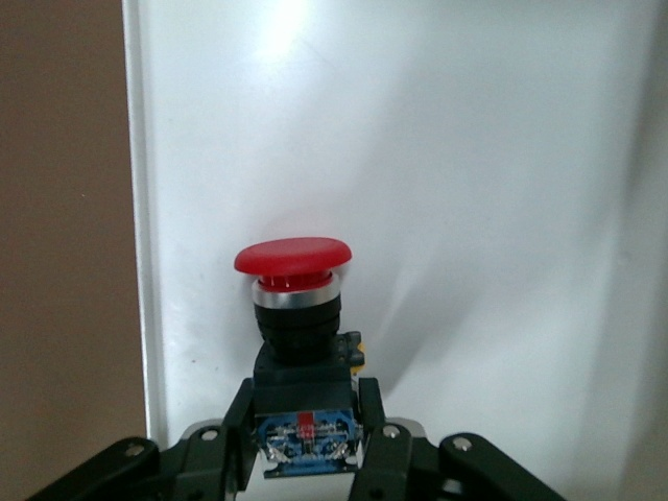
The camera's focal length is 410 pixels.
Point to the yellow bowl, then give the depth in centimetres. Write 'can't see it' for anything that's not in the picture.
can't see it
Is pixel column 130, row 211 at less than 10 cm from the camera?
No.
How far is the red button from where the picture was taken (centimetres)? Write 'can't see it' for anything that's not in the picture.
13.4 cm.
